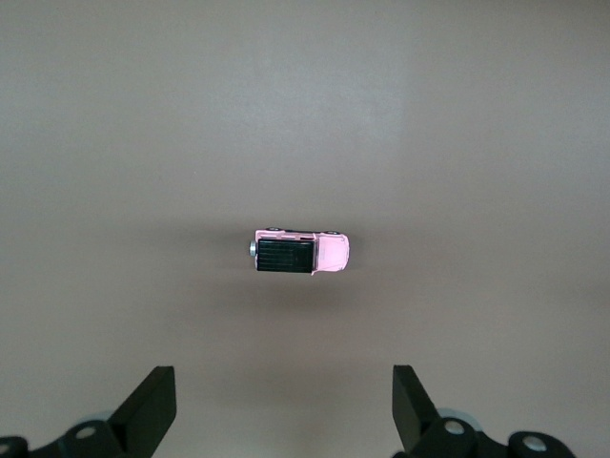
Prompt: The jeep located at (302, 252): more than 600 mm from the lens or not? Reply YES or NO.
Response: NO.

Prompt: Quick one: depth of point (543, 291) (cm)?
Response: 55 cm.

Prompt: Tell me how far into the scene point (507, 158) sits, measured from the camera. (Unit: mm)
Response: 508 mm.

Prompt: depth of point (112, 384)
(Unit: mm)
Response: 544 mm.

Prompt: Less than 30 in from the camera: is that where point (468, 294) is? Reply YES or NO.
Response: YES.

